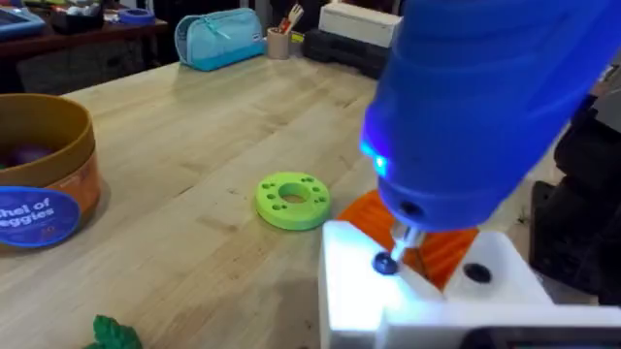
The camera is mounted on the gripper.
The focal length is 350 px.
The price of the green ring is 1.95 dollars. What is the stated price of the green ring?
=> 1.95 dollars
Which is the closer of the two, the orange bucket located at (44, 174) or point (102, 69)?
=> the orange bucket located at (44, 174)
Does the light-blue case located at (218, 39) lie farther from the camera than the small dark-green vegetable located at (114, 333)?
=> yes
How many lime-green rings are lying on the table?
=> There is one lime-green ring on the table.
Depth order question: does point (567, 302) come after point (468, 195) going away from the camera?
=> yes
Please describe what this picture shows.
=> The picture shows a light wooden table holding a lime-green ring with small holes, an orange-brown bucket with a blue label, a light-blue case and a dark-green object, with a large blue object and white and orange parts in the foreground.
